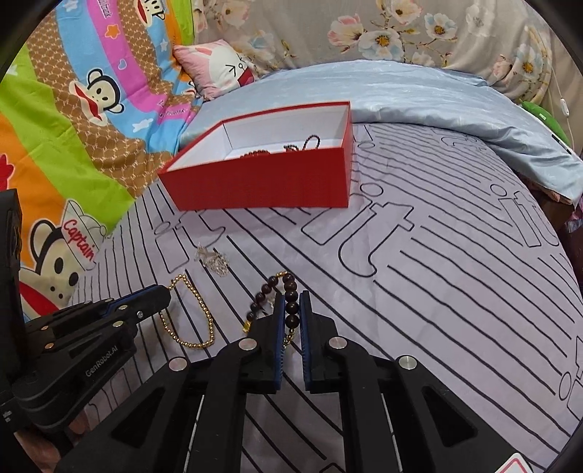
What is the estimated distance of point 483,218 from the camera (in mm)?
168

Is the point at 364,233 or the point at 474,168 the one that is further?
the point at 474,168

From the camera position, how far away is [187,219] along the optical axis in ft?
0.875

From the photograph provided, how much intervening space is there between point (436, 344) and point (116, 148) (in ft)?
2.127

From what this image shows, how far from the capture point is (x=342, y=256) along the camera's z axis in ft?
0.597

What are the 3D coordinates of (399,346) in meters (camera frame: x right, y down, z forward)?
(0.069, 0.066, 0.125)

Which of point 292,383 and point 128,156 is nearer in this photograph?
point 292,383

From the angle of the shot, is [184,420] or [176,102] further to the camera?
[176,102]

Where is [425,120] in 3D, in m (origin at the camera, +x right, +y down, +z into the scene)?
(0.245, -0.231, 0.319)

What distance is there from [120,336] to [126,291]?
0.158 metres

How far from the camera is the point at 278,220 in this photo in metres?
0.226

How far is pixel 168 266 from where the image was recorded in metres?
0.217

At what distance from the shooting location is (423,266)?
0.157 meters

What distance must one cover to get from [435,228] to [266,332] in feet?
0.579

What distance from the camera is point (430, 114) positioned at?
311mm

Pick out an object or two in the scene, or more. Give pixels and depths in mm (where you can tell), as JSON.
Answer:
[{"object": "red box", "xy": [262, 181], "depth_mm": 216}, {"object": "gold chain", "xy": [198, 316]}]

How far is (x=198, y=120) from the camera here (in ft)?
1.725

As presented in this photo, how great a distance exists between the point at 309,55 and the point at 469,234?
1.154m
